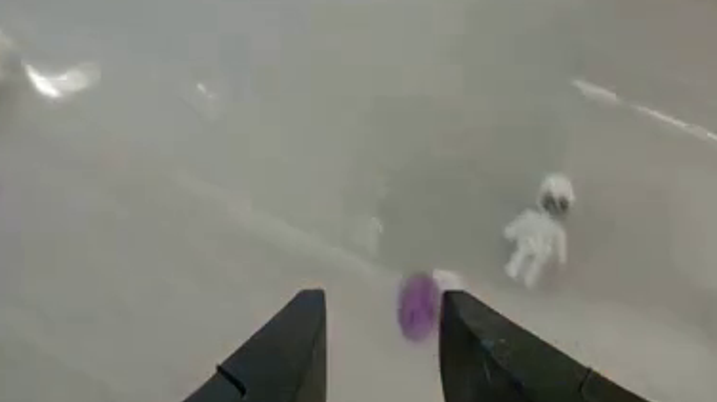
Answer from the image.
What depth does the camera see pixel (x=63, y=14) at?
About 248 mm from the camera.
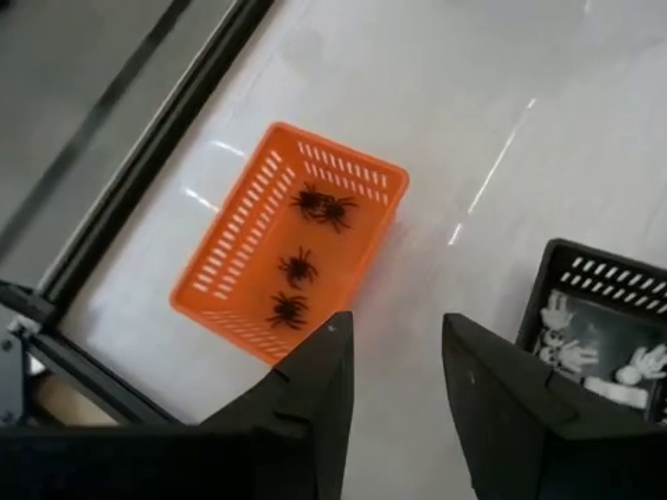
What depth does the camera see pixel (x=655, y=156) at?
About 315 mm from the camera.
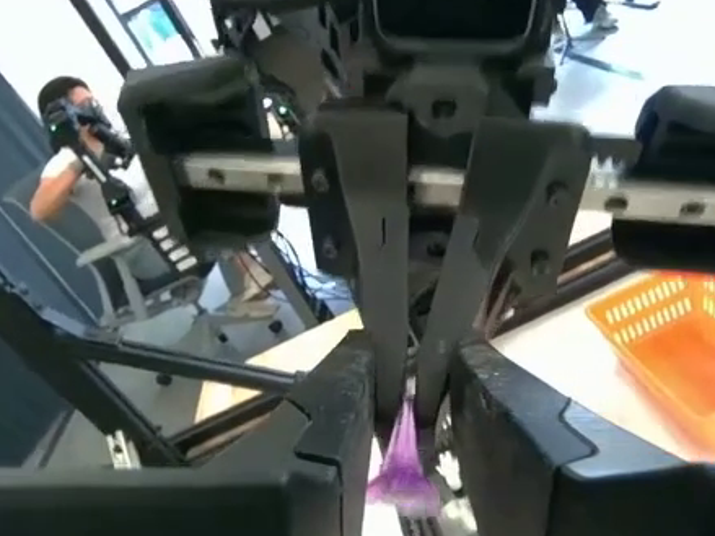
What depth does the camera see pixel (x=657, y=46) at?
About 3067 mm from the camera.
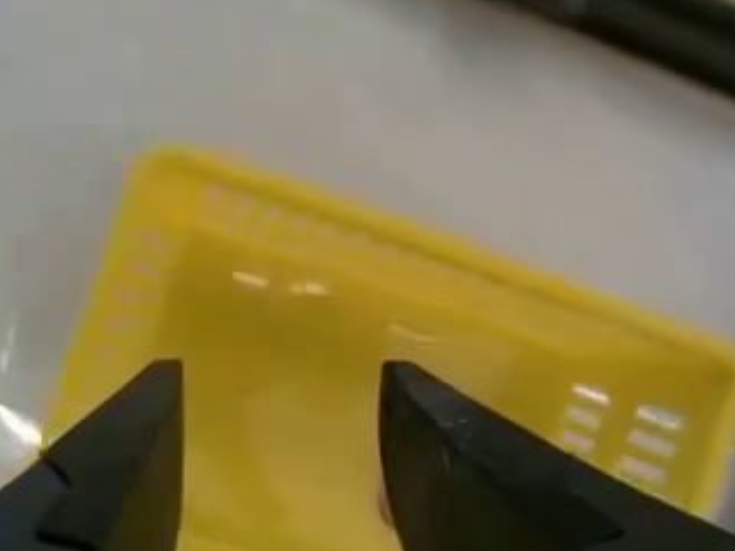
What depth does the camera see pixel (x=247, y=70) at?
About 220 mm from the camera.
